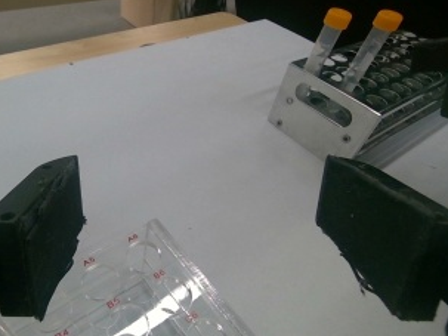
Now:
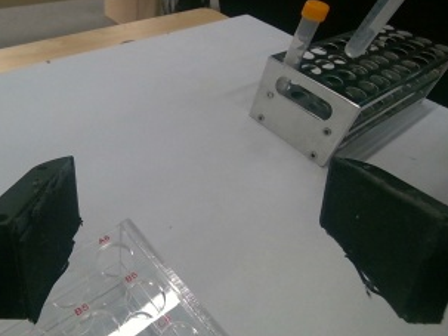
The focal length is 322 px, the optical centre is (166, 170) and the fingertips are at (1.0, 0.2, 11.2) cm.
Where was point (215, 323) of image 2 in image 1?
[239, 320]
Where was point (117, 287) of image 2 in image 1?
[140, 284]
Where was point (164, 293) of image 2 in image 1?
[191, 291]
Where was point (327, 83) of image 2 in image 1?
[347, 90]
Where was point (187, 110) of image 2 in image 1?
[205, 114]
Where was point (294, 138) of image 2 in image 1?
[313, 144]
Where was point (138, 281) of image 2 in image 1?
[165, 279]
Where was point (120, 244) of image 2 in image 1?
[146, 243]
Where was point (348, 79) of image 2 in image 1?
[368, 86]
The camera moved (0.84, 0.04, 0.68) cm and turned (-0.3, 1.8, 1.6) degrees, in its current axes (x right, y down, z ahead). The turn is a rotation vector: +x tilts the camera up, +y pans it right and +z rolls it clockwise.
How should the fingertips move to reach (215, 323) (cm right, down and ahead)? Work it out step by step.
Same point in image 1: (239, 320)
Lens distortion: small
Corrected for the turn = (239, 320) rotated by (0.3, -1.8, -1.6) degrees = (232, 315)
Shift in x = 232 - 215 = 17 px
Pixels from centre = 232 - 166 = 66 px
Depth = (focal length · move right - pixels from centre · move ahead) / shift = (322 · 0.84 - 66 · 0.68) / 17 = (270.48 - 44.88) / 17 = 225.6 / 17 = 13.3 cm
Right of the camera = (x - centre x) · depth / focal length = (215 - 166) · 13.3 / 322 = 2.0 cm
Down from the camera = (y - centre y) · depth / focal length = (323 - 170) · 13.3 / 322 = 6.3 cm
Offset = (right, down, depth) - fingertips = (2.0, 6.3, 13.3) - (1.0, 0.2, 11.2) = (1.0, 6.1, 2.1) cm
Between the fingers? no
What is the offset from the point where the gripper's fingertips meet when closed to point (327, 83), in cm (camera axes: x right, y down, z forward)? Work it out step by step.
Same point in image 1: (347, 90)
Lens distortion: small
Corrected for the turn = (347, 90) rotated by (0.3, -1.8, -1.6) degrees = (332, 85)
Shift in x = 332 - 327 = 5 px, too small to triangulate
Depth by eye ≈ 29.2 cm
Right of the camera = (x - centre x) · depth / focal length = (327 - 166) · 29.2 / 322 = 14.6 cm
Down from the camera = (y - centre y) · depth / focal length = (83 - 170) · 29.2 / 322 = -7.9 cm
Offset = (right, down, depth) - fingertips = (14.6, -7.9, 29.2) - (1.0, 0.2, 11.2) = (13.6, -8.1, 18.0) cm
Between the fingers? no
